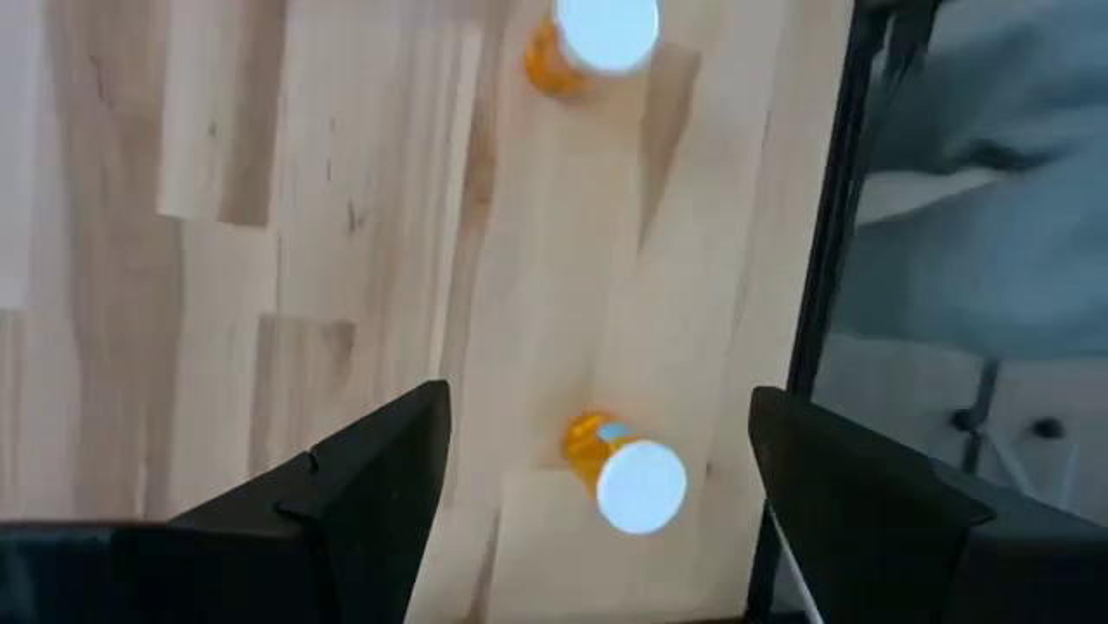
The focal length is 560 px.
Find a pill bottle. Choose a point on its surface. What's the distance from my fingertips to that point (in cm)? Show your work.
Where the fingertips would meet: at (609, 415), depth ≈ 11.0 cm
Pill bottle: at (629, 468), depth ≈ 26.7 cm
Ahead = object depth − fingertip depth = 26.7 − 11.0 = 15.7 cm
Right of the fingertips ≈ 2.4 cm
Down from the fingertips ≈ 5.3 cm
Total distance = √(ahead² + right² + down²) = √(15.7² + 2.4² + 5.3²) = 16.7 cm
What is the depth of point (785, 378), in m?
0.374
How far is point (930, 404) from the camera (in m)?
0.431
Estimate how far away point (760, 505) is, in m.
0.382
